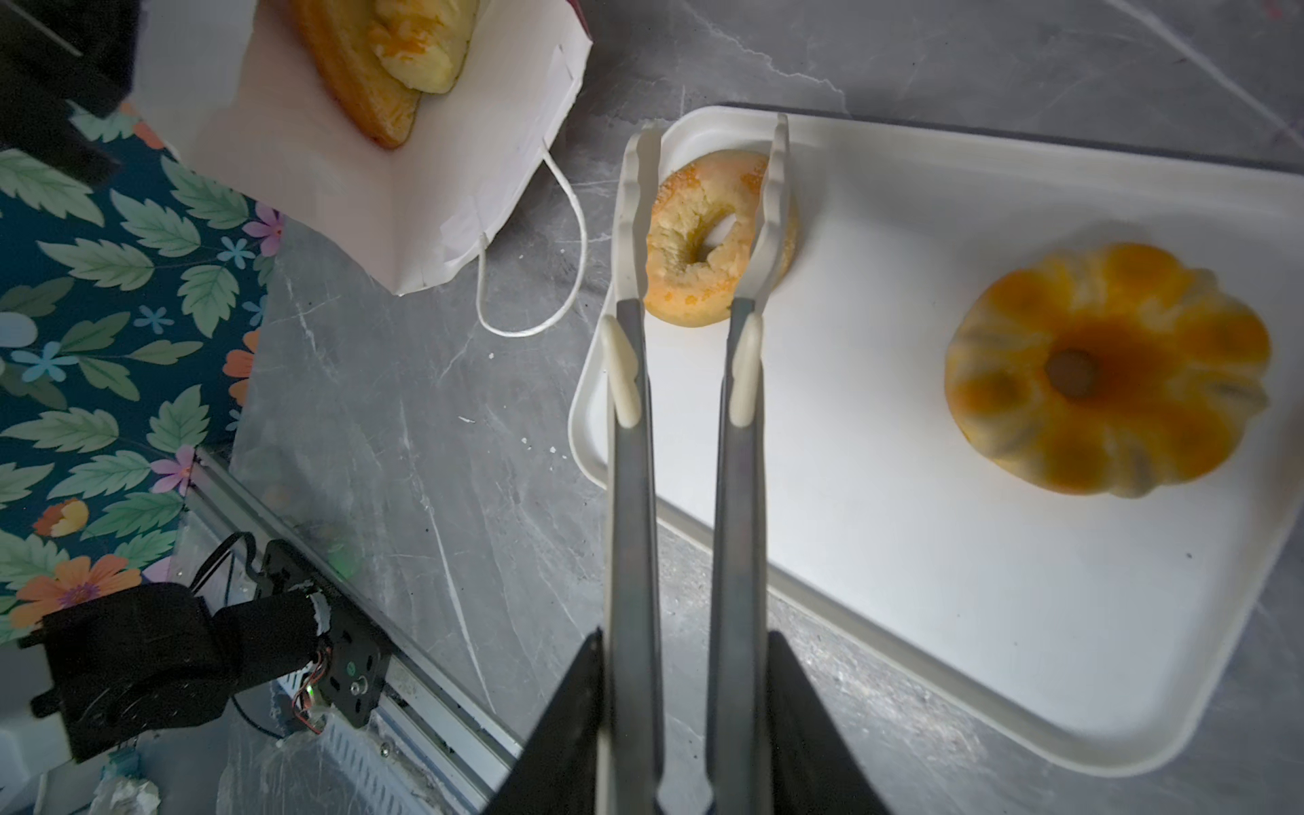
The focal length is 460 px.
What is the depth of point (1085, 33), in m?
0.203
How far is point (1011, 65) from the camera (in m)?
0.214
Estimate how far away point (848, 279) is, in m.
0.235
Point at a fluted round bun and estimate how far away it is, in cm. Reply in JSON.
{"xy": [1108, 368], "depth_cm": 17.6}
